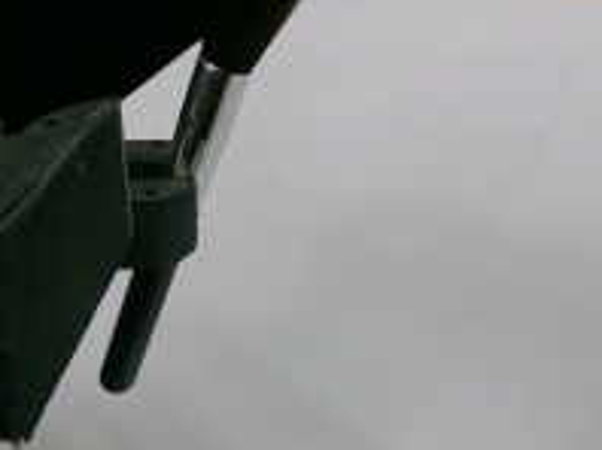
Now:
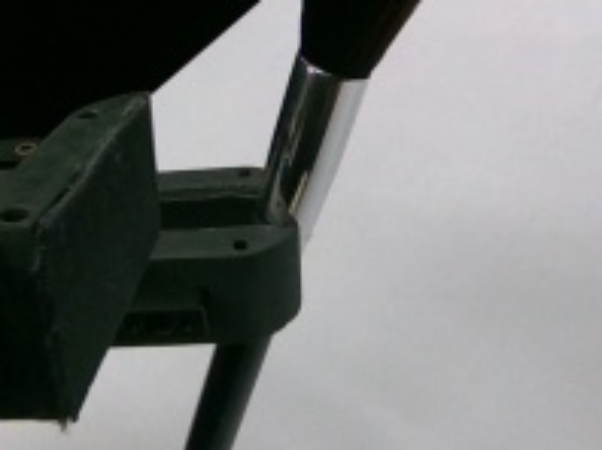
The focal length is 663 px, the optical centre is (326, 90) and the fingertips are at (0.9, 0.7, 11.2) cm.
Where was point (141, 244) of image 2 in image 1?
[108, 254]
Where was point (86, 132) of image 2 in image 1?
[47, 140]
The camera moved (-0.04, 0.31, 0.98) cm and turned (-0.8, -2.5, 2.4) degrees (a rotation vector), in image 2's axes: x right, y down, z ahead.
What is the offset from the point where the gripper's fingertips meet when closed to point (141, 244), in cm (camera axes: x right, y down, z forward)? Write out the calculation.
In image 1: (108, 254)
Lens distortion: small
Without the rotation = (108, 254) rotated by (0.8, 2.5, -2.4) degrees = (147, 250)
Parallax in x = 147 - 141 = 6 px, too small to triangulate
Depth by eye ≈ 9.3 cm
Right of the camera = (x - centre x) × depth / focal length = (141 - 326) × 9.3 / 663 = -2.6 cm
Down from the camera = (y - centre y) × depth / focal length = (244 - 90) × 9.3 / 663 = 2.2 cm
Offset = (right, down, depth) - fingertips = (-2.6, 2.2, 9.3) - (0.9, 0.7, 11.2) = (-3.5, 1.5, -1.9) cm
Between the fingers? maybe
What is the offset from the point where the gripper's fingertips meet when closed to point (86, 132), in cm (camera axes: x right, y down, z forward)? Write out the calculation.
In image 1: (47, 140)
Lens distortion: small
Without the rotation = (47, 140) rotated by (0.8, 2.5, -2.4) degrees = (83, 141)
Parallax in y = 141 - 132 = 9 px, too small to triangulate
Depth by eye ≈ 8.8 cm
Right of the camera = (x - centre x) × depth / focal length = (86 - 326) × 8.8 / 663 = -3.2 cm
Down from the camera = (y - centre y) × depth / focal length = (132 - 90) × 8.8 / 663 = 0.6 cm
Offset = (right, down, depth) - fingertips = (-3.2, 0.6, 8.8) - (0.9, 0.7, 11.2) = (-4.1, -0.1, -2.4) cm
Between the fingers? maybe
